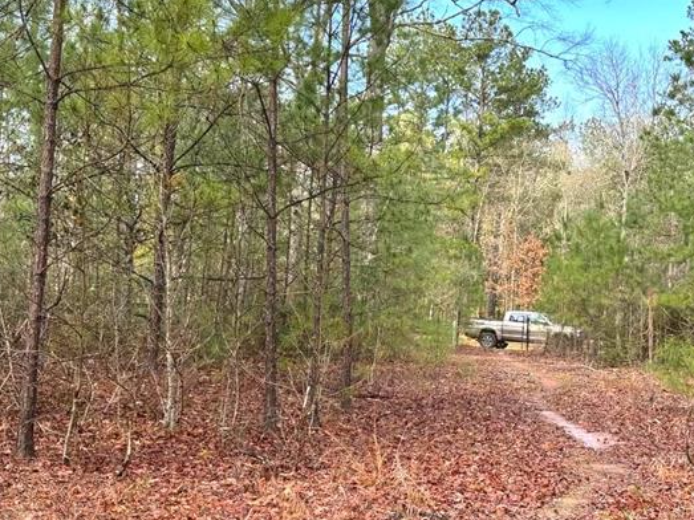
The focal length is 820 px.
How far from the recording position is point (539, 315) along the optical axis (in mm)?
31940

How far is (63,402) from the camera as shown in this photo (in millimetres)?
11337

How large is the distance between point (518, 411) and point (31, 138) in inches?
350

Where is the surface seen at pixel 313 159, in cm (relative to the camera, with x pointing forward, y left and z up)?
(1088, 41, 130)

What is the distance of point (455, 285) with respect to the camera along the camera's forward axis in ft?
86.8

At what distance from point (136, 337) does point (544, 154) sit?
2911 centimetres

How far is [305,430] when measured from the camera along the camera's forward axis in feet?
34.5

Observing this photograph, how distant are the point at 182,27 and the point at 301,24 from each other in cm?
209

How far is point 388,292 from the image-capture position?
49.0 feet

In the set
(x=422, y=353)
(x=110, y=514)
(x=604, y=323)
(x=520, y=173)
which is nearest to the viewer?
(x=110, y=514)

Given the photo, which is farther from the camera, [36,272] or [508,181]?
[508,181]

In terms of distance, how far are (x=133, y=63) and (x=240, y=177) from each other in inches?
116

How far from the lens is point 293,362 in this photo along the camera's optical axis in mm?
13496

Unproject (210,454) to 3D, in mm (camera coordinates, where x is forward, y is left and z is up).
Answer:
(9308, 1515, -2194)

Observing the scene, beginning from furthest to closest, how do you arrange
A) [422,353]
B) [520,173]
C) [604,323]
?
[520,173] > [604,323] > [422,353]

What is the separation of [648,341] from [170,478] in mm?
16455

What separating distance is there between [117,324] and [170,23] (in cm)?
379

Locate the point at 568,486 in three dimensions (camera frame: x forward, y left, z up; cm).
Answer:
(857, -241, -246)

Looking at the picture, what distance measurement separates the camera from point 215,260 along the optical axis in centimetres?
1524

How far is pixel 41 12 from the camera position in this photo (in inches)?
336

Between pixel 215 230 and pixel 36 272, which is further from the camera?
pixel 215 230

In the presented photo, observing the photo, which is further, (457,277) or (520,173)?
(520,173)

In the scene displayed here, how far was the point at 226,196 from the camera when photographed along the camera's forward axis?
34.4 ft
